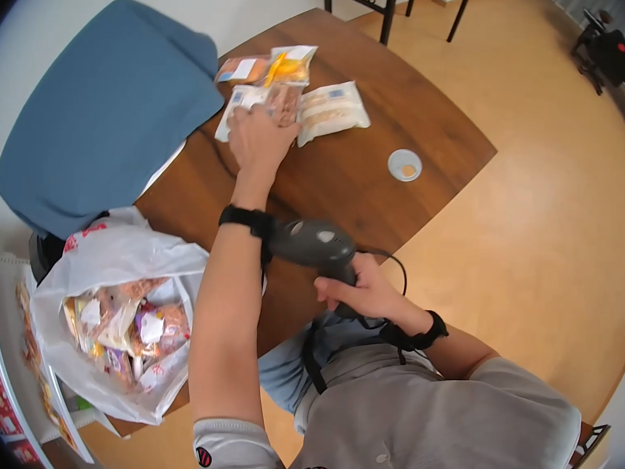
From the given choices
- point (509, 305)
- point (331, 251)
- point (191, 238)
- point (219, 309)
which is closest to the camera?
point (219, 309)

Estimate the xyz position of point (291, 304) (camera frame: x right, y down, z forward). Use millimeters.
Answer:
(-36, 115, 399)

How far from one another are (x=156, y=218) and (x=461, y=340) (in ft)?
1.917

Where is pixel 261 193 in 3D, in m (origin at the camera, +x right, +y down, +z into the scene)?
(-0.068, -0.054, 0.322)

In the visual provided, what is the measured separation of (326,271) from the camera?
0.312 metres

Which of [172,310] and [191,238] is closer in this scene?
[172,310]

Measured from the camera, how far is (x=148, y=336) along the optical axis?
339 mm

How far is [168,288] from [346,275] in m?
0.323

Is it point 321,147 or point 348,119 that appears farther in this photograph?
point 321,147

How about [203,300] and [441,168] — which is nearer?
[203,300]

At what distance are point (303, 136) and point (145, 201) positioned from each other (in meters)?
0.349

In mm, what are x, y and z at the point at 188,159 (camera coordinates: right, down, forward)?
(-249, -146, 438)

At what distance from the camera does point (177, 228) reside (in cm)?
41.6

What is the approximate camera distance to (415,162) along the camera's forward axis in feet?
1.292

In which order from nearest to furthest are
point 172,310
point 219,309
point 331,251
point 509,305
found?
point 219,309
point 331,251
point 172,310
point 509,305

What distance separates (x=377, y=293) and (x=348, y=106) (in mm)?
304

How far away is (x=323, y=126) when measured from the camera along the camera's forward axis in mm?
391

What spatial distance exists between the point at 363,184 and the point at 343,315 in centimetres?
21.6

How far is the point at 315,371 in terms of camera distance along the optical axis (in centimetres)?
39.0

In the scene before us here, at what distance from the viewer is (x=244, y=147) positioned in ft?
1.112

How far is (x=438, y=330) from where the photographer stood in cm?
32.3

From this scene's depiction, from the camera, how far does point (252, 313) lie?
27.9cm

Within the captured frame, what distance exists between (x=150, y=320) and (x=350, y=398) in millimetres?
348
